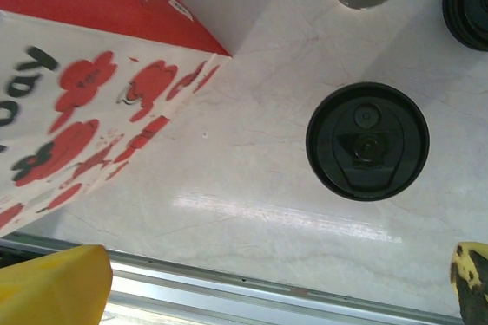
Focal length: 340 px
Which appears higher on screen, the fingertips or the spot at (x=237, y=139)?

The spot at (x=237, y=139)

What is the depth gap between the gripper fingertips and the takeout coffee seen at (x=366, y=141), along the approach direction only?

5.7 in

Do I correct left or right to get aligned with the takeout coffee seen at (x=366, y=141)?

Right

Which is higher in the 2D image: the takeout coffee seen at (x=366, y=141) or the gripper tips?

The takeout coffee seen at (x=366, y=141)

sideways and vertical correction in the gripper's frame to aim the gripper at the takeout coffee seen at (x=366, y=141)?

Right by 2.5 in, then down by 1.5 in

